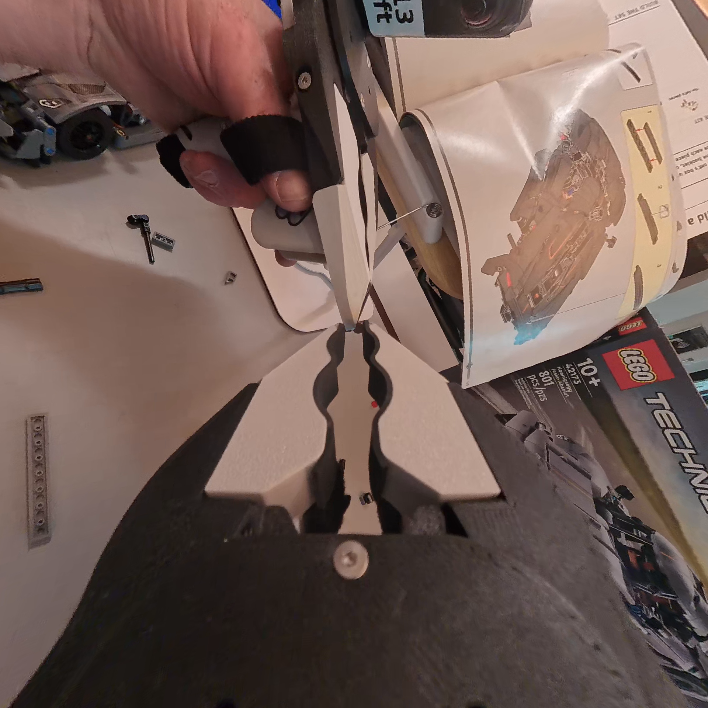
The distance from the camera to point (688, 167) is 9.8 in.
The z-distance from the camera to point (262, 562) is 1.9 in.
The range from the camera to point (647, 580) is 12.1 in.
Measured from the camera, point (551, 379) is 13.1 in away.
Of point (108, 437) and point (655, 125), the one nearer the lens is point (108, 437).
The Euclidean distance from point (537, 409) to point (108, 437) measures 15.8 in.
